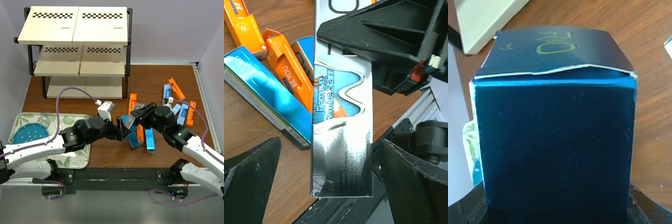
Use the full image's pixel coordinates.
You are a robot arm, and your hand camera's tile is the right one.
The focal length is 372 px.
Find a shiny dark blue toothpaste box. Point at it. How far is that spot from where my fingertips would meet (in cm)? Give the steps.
Where the fingertips would meet: pixel (559, 178), depth ≈ 14.9 cm
Shiny dark blue toothpaste box: pixel (555, 120), depth ≈ 8.9 cm
Ahead = object depth - fingertip depth = 8.9 - 14.9 = -6.0 cm
Right of the fingertips ≈ 0.0 cm
Down from the fingertips ≈ -2.1 cm
Distance = sqrt(ahead^2 + right^2 + down^2) = sqrt((-6.0)^2 + 0.0^2 + (-2.1)^2) = 6.4 cm
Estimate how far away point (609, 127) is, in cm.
9.0
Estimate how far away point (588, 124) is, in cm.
9.0
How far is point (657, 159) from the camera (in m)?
0.358
